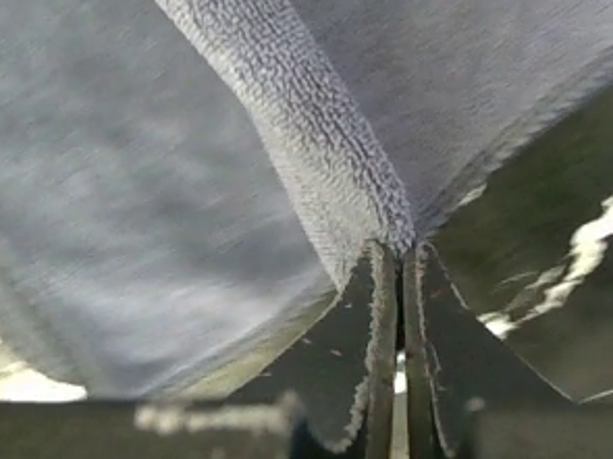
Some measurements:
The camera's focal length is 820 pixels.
camera to pixel column 370, row 52 longer than camera to pixel column 445, row 308?
Yes
Of pixel column 318, row 395 and pixel column 375, row 202, which has the smaller depth?
pixel column 318, row 395
Please report the distance between the lens and pixel column 470, row 42. I need it in cm. Just the number.
21
Work out how far pixel column 298, row 277 is from the camera's viewpoint. I need it in cm. Just the number.
22
Does pixel column 603, row 246 lie beyond 40 centimeters of the camera?
No
Quick check: how far is pixel column 298, row 277 from pixel column 318, row 395? I need it in cm. Just the number.
14
